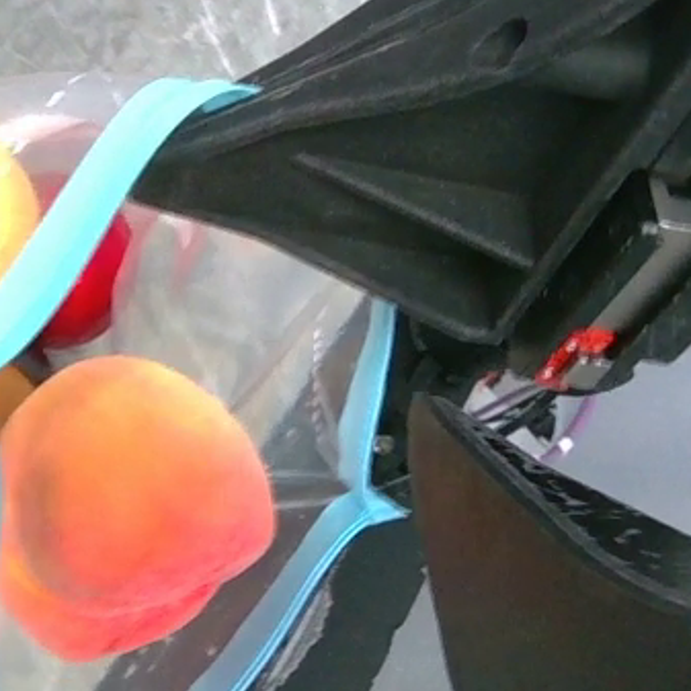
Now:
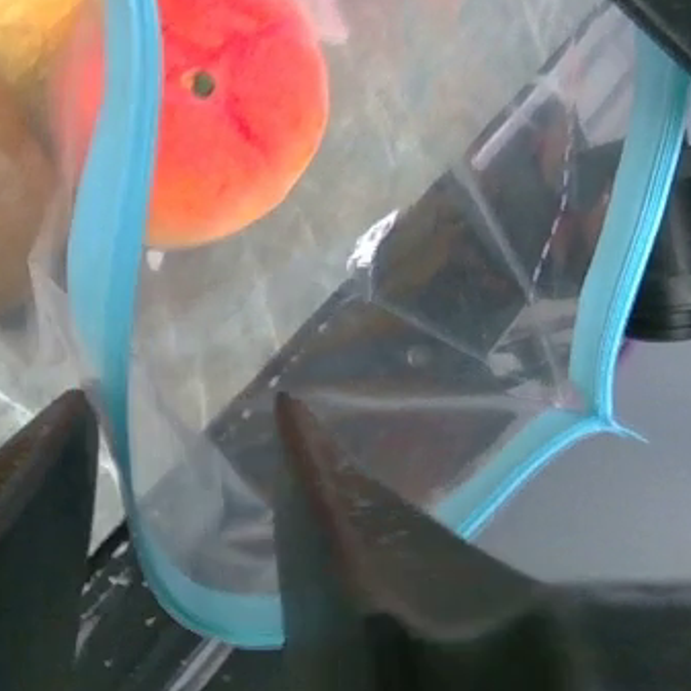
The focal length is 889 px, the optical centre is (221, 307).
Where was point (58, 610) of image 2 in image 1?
on the gripper
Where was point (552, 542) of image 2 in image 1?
hidden
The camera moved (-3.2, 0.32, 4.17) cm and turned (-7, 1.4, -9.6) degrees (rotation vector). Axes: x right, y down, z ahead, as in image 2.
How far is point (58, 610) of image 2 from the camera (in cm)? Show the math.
Same point in image 1: it moves with the camera, so can't triangulate
Depth by eye ~ 11.5 cm
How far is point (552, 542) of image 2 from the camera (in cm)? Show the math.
Same point in image 1: hidden, so can't triangulate
Depth by eye ~ 50.2 cm
